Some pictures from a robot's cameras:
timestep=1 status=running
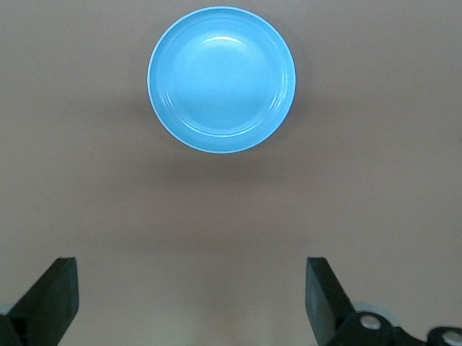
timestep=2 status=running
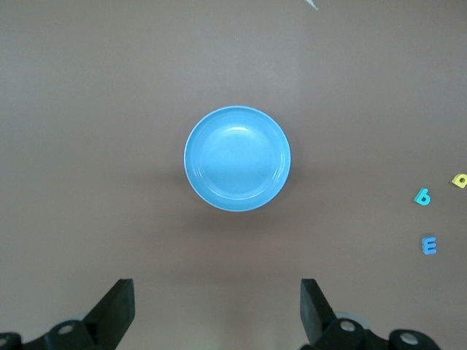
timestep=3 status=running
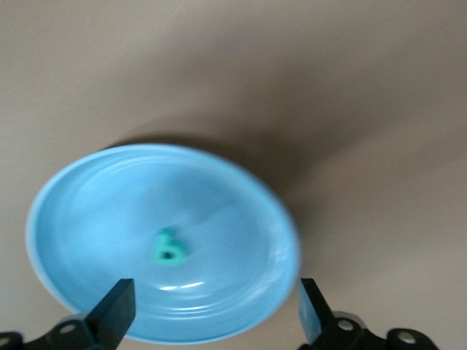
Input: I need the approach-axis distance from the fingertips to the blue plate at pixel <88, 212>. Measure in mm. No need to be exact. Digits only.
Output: 48
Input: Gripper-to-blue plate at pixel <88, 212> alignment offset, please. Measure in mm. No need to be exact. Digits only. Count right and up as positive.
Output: (-100, 33)
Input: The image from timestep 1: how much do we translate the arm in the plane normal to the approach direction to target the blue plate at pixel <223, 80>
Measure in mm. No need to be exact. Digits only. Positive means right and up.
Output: (18, 83)
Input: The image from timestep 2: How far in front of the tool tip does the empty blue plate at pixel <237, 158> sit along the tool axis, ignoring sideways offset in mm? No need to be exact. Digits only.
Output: 384
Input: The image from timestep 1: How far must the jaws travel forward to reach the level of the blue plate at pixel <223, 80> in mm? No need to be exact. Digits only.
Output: 379
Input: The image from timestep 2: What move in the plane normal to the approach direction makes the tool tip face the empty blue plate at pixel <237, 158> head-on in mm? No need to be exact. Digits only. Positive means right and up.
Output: (13, 66)
